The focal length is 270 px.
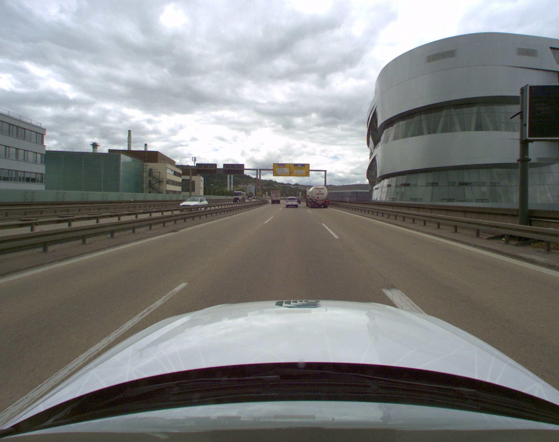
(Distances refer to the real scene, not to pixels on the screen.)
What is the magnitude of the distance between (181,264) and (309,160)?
54596 millimetres

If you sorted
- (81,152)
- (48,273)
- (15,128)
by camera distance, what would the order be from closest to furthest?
1. (48,273)
2. (15,128)
3. (81,152)

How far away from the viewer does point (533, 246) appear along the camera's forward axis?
7.28m

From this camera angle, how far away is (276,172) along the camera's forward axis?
59.2 m

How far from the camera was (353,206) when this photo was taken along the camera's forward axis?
2809 centimetres

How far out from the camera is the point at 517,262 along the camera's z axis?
597 centimetres

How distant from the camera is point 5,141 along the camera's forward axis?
4468cm

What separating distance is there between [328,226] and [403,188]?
189 feet

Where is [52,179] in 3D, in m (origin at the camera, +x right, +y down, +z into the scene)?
(-64.00, -11.95, 80.22)

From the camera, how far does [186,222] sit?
17.1m

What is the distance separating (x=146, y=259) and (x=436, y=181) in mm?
65125

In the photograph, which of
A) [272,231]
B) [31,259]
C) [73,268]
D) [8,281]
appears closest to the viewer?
[8,281]

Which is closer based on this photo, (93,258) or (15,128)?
(93,258)

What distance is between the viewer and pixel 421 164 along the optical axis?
195ft

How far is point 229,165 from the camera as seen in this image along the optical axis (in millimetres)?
60187

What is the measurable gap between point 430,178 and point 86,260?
218 ft

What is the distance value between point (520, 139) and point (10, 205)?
105ft

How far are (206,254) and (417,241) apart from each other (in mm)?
6859

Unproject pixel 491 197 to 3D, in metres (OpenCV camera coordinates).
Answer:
(44.65, -4.87, 54.72)

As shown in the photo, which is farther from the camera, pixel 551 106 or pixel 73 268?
pixel 551 106

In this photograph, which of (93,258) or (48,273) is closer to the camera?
(48,273)

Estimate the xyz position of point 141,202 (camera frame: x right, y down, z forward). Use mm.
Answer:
(-19917, -2755, 40835)

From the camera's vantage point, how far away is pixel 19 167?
4786 cm
